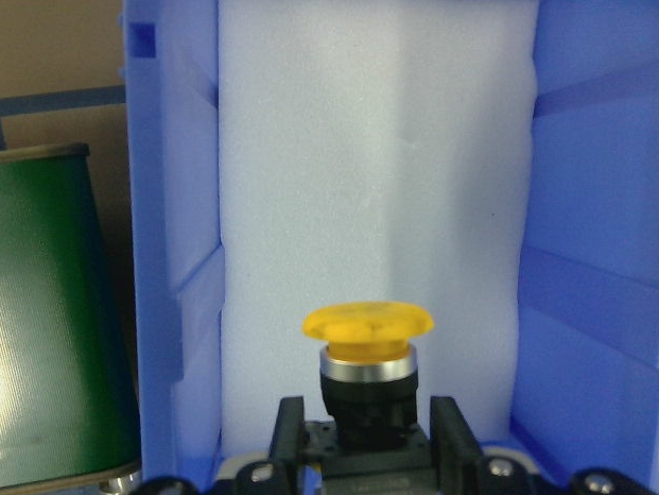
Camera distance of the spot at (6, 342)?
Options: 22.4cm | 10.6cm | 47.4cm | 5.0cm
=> 22.4cm
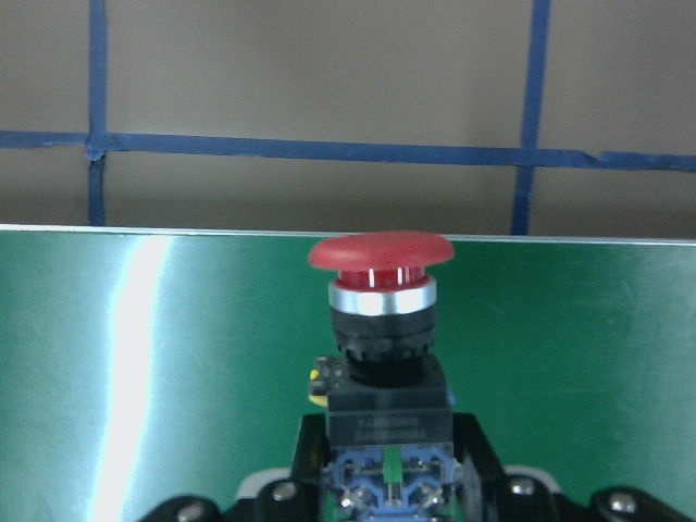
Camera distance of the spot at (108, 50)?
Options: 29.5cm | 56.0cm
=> 29.5cm
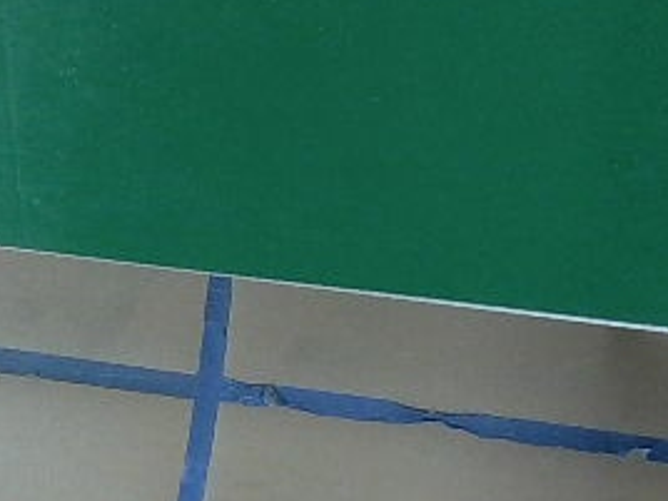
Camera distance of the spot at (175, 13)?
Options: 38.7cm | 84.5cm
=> 38.7cm
